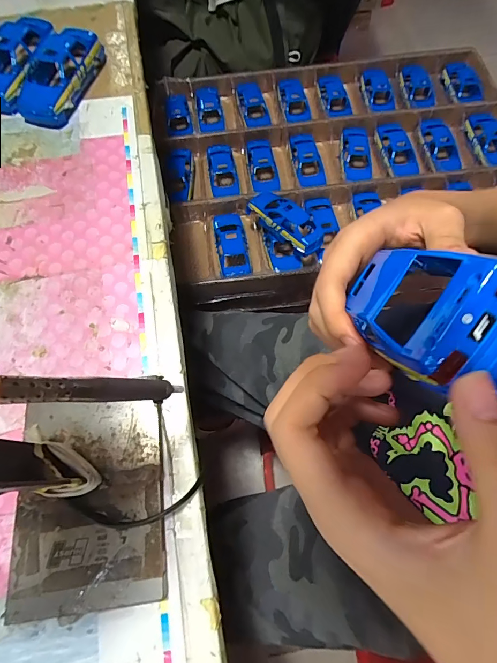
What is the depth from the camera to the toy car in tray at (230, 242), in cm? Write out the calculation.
Opposite edges: (226, 214), (237, 277)
Physical size across the view ≈ 10.2 cm
Size in pixels = √((237 - 226)² + (277 - 214)²) = 64 px
Focal length ≈ 370 px
Depth = focal length · physical size / size in pixels = 370 · 10.2 / 64 = 59.0 cm
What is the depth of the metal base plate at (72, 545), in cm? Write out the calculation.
Opposite edges: (85, 403), (85, 614)
Physical size across the view ≈ 14.9 cm
Size in pixels = 614 - 403 = 211 px
Depth = focal length · physical size / size in pixels = 370 · 14.9 / 211 = 26.1 cm
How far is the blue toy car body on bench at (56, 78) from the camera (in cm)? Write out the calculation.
Opposite edges: (88, 30), (28, 123)
Physical size across the view ≈ 12.0 cm
Size in pixels = √((88 - 28)² + (123 - 30)²) = 111 px
Depth = focal length · physical size / size in pixels = 370 · 12.0 / 111 = 40.0 cm
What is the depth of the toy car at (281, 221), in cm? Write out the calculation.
Opposite edges: (253, 197), (320, 247)
Physical size across the view ≈ 12.9 cm
Size in pixels = √((320 - 253)² + (247 - 197)²) = 84 px
Depth = focal length · physical size / size in pixels = 370 · 12.9 / 84 = 56.8 cm
